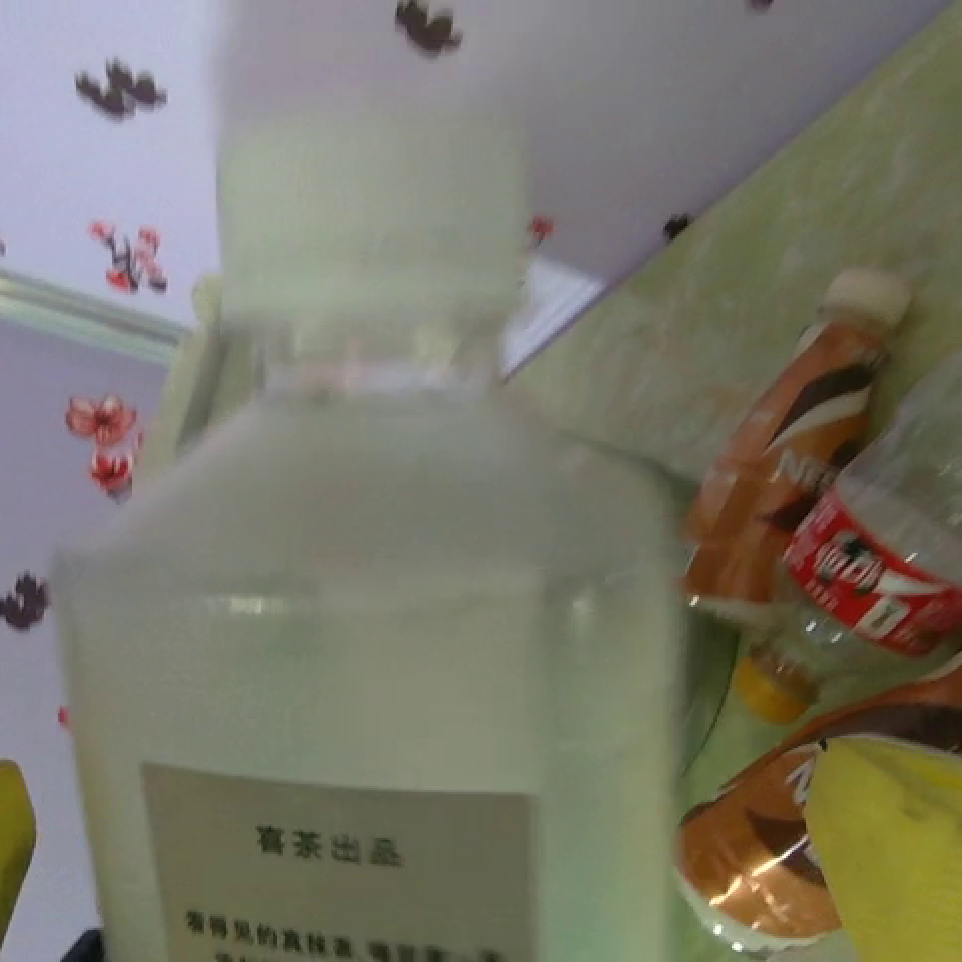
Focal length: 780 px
### Which way should the red label near (880,562) slide to get closer to the centre of the photo, left or right?
Left.

### Is the red label near (880,562) farther from the left or right edge of the photo?
Left.

### If the camera were rotated 180 degrees about its viewing axis, would the orange-brown bottle near (788,451) appear to the right of the gripper?
No.

